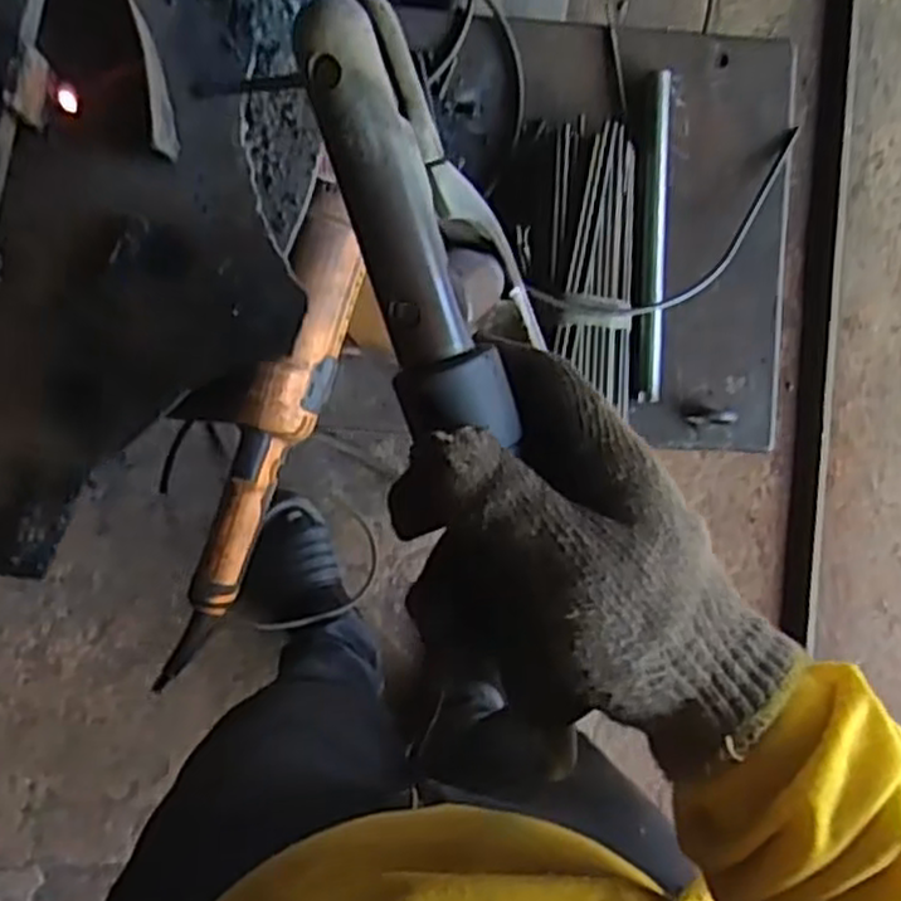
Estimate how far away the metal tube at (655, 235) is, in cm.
68.4
